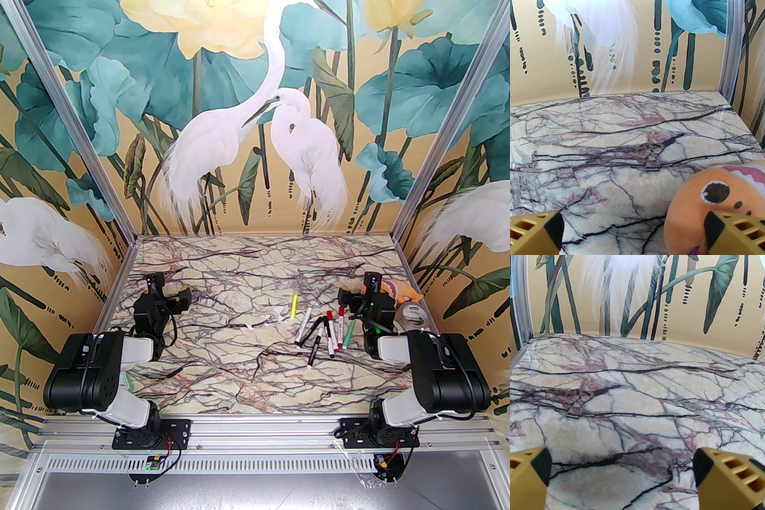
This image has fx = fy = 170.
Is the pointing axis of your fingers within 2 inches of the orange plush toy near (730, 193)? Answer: no
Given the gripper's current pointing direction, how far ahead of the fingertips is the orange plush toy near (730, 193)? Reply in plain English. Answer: Along the gripper's pointing direction, the orange plush toy near (730, 193) lies ahead of the fingertips by 0.5 inches.
